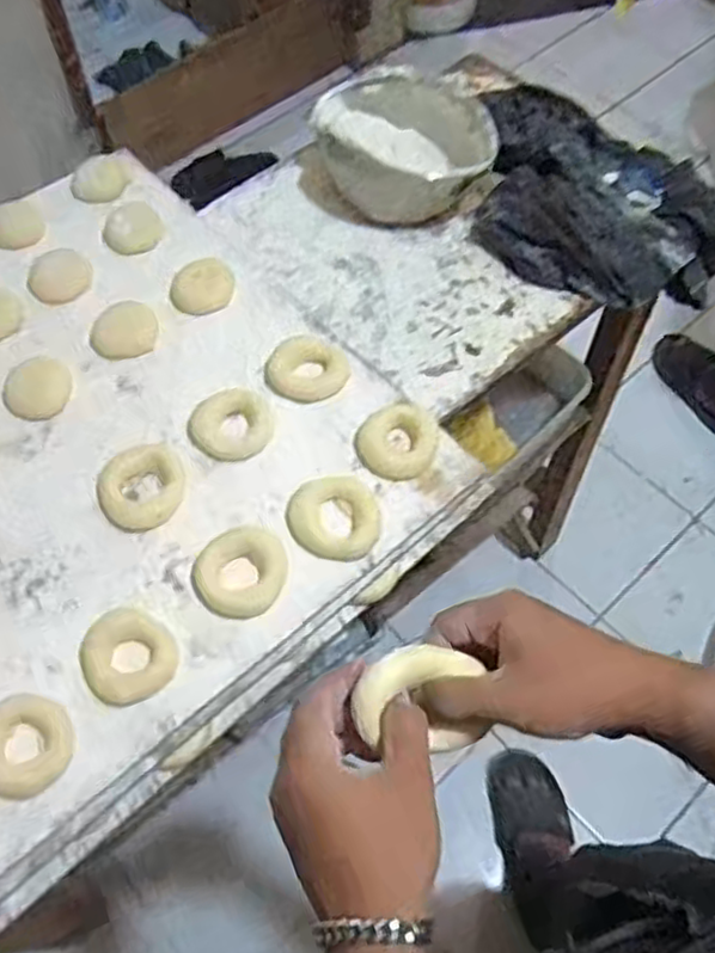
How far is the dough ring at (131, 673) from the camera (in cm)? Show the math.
Edges: (79, 656), (180, 656)
Real size ≈ 7.7 cm
Size in the image = 180 − 79 = 101 px
Focal length ≈ 810 px
Depth = focal length × real size ÷ size in the image = 810 × 7.7 ÷ 101 = 61.8 cm
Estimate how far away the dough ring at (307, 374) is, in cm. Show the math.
Edges: (264, 370), (351, 370)
Real size ≈ 8.0 cm
Size in the image = 351 − 264 = 87 px
Depth = focal length × real size ÷ size in the image = 810 × 8.0 ÷ 87 = 74.5 cm
